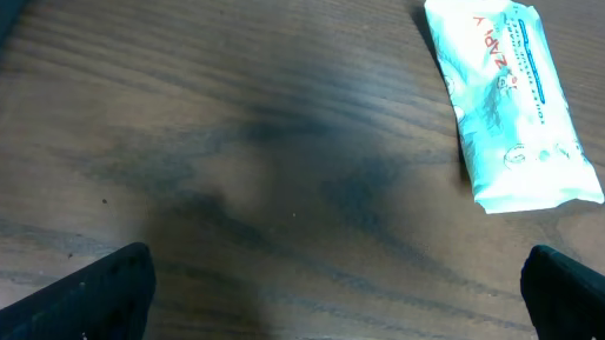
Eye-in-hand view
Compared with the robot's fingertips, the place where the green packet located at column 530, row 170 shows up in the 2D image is higher.
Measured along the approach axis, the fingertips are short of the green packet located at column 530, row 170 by 3.3 inches.
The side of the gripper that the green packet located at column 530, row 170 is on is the right.
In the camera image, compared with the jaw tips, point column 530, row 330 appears lower.
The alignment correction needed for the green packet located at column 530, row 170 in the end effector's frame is 3.7 inches to the right and 1.0 inches down.
